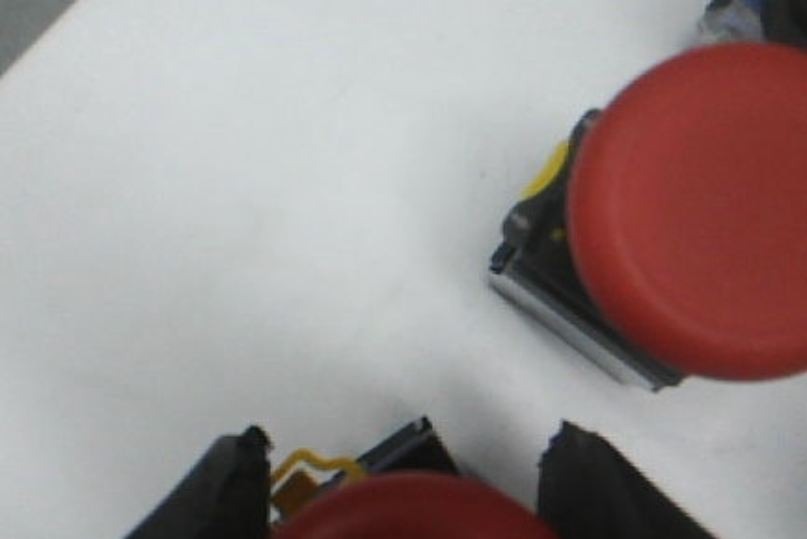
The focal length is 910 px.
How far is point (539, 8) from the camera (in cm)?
18.0
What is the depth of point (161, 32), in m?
0.18
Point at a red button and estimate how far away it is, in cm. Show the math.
Pixel: (744, 198)
Edges: (740, 43), (740, 377)
Apparent span = 377 - 43 = 334 px
Physical span ~ 3.7 cm
Distance = focal length * physical span / apparent span = 910 * 3.7 / 334 = 10.1 cm
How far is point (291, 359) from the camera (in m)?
0.17
